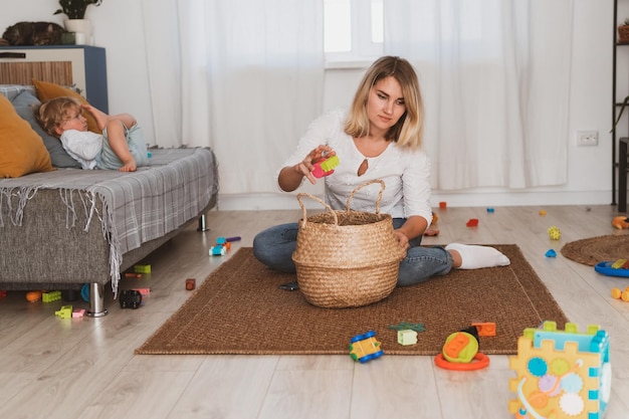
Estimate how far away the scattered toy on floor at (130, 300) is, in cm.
268.8
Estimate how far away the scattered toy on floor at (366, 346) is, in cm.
209.0
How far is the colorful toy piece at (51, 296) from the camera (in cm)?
281.1
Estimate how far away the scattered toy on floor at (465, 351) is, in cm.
207.0
